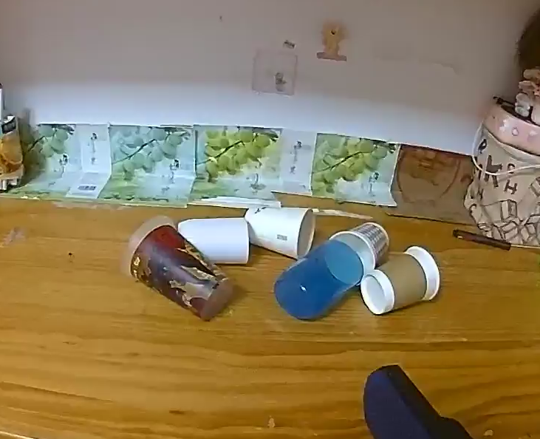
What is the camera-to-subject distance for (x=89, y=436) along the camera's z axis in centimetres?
35.8

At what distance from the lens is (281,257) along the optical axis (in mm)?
642

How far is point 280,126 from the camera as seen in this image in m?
0.789

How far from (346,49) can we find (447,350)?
1.614 ft

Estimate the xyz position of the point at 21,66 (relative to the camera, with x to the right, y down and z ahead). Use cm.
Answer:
(-43.4, -28.4, 69.6)

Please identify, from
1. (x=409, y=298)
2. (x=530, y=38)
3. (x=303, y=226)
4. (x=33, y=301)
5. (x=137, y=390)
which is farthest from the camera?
(x=530, y=38)

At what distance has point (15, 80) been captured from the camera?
0.707 m

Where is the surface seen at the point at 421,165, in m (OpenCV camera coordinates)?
(0.292, -0.102, 0.833)

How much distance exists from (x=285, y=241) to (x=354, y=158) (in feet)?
0.949

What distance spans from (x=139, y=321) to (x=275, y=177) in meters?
0.421

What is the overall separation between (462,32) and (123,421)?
0.780 m

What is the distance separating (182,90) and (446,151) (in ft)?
1.639

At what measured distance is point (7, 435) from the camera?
0.338 m

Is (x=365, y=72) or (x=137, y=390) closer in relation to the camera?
(x=137, y=390)

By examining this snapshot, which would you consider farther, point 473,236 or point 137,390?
point 473,236

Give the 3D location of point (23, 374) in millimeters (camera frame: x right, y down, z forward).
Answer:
(-250, 162, 401)

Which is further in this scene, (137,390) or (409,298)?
(409,298)

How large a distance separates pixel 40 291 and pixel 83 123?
0.369 metres

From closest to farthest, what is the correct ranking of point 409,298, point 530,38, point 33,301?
point 33,301 < point 409,298 < point 530,38

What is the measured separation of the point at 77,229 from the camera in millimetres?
644

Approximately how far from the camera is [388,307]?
53.9cm

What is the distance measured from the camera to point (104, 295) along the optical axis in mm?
526

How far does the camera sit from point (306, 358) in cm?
48.5
